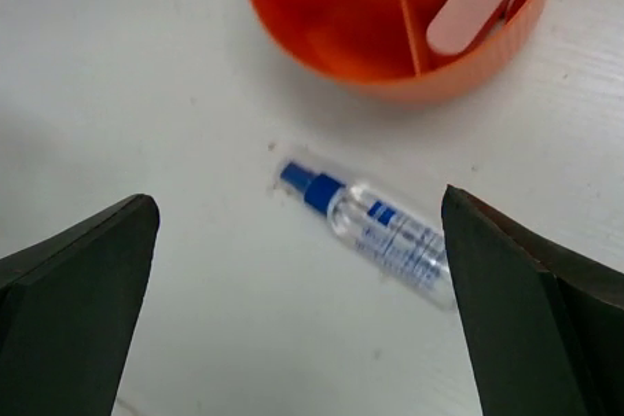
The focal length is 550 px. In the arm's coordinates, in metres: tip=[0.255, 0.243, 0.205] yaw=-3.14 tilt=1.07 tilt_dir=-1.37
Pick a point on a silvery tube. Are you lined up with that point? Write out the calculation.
Silvery tube: pixel (386, 232)
Where the gripper would land if lowered vertically: (415, 212)
Error right in the picture ≈ -0.014 m
Error up in the picture ≈ -0.011 m
Picture right, in the arm's axes = (cos(yaw), sin(yaw)) = (cos(-3.14), sin(-3.14)) = (-1.000, -0.002)
Picture up, in the arm's axes = (-sin(yaw), cos(yaw)) = (0.002, -1.000)
Move = error right * picture right + error up * picture up = -0.014 * (-1.000, -0.002) + (-0.011) * (0.002, -1.000) = (0.014, 0.011) m
Goal = tip + move = (0.255, 0.243) + (0.014, 0.011) = (0.269, 0.254) m
Length of the move = sqrt(0.014^2 + 0.011^2) = 0.018 m
Lined up (within 0.02 m)? 0.018 < 0.02, so yes
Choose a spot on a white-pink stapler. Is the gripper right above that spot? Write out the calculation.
White-pink stapler: pixel (480, 2)
Where the gripper would land if lowered vertically: (415, 212)
Error right in the picture ≈ 0.046 m
Error up in the picture ≈ 0.096 m
Picture right, in the arm's axes = (cos(yaw), sin(yaw)) = (cos(-3.14), sin(-3.14)) = (-1.000, -0.002)
Picture up, in the arm's axes = (-sin(yaw), cos(yaw)) = (0.002, -1.000)
Move = error right * picture right + error up * picture up = 0.046 * (-1.000, -0.002) + 0.096 * (0.002, -1.000) = (-0.046, -0.096) m
Goal = tip + move = (0.255, 0.243) + (-0.046, -0.096) = (0.209, 0.147) m
Length of the move = sqrt((-0.046)^2 + (-0.096)^2) = 0.106 m
Lined up (within 0.02 m)? 0.106 >= 0.02, so no
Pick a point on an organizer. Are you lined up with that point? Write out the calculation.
Organizer: pixel (329, 6)
Where the gripper would land if lowered vertically: (415, 212)
Error right in the picture ≈ -0.036 m
Error up in the picture ≈ 0.114 m
Picture right, in the arm's axes = (cos(yaw), sin(yaw)) = (cos(-3.14), sin(-3.14)) = (-1.000, -0.002)
Picture up, in the arm's axes = (-sin(yaw), cos(yaw)) = (0.002, -1.000)
Move = error right * picture right + error up * picture up = -0.036 * (-1.000, -0.002) + 0.114 * (0.002, -1.000) = (0.036, -0.114) m
Goal = tip + move = (0.255, 0.243) + (0.036, -0.114) = (0.291, 0.129) m
Length of the move = sqrt(0.036^2 + (-0.114)^2) = 0.120 m
Lined up (within 0.02 m)? 0.120 >= 0.02, so no
